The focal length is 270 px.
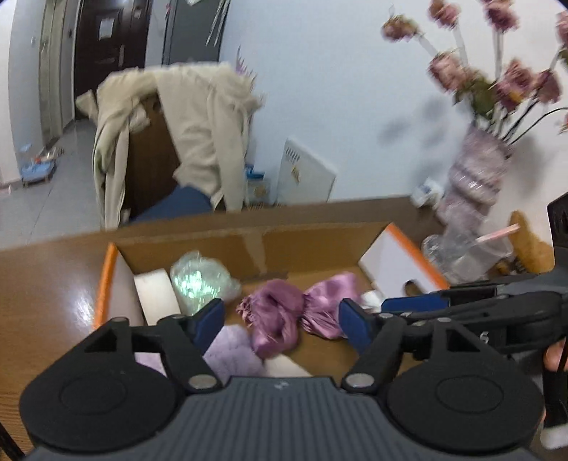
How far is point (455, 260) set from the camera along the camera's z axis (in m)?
0.38

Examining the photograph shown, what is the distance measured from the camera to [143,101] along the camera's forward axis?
0.67 m

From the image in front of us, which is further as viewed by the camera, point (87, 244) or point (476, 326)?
point (87, 244)

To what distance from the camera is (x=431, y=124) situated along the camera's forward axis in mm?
639

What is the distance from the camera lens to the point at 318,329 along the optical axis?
0.24 metres

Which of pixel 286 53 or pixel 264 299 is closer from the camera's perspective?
pixel 264 299

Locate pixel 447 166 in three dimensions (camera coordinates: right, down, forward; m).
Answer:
(0.446, -0.177, 0.622)

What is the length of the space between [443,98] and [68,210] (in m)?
2.16

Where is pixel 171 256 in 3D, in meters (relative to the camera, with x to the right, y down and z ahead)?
(-0.112, 0.025, 0.251)

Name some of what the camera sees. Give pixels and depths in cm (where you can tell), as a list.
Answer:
- purple cloth [284, 314]: 22.7 cm
- shiny bag [197, 282]: 22.6 cm
- open box [197, 245]: 25.6 cm
- wooden counter [42, 295]
- white roll [154, 293]: 20.1 cm

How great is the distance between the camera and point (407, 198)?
60.8 cm

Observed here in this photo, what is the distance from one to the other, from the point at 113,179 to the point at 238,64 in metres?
1.61

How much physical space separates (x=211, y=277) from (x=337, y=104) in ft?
3.15

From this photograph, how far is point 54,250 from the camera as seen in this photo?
0.892ft

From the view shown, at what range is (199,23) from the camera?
190.1 centimetres

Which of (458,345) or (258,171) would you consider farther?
(258,171)

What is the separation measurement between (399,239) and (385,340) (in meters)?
0.27

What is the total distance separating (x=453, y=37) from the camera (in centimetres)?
48.0
